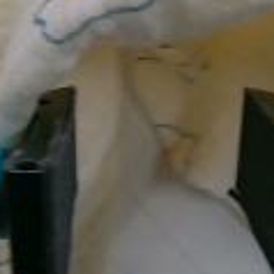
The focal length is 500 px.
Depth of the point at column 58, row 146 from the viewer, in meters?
0.079 m
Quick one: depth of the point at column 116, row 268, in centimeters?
14.6 cm
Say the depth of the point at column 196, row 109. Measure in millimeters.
167 mm
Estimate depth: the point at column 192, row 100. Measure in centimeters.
16.6 cm
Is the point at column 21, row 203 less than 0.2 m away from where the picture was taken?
yes
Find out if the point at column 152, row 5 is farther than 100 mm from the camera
no
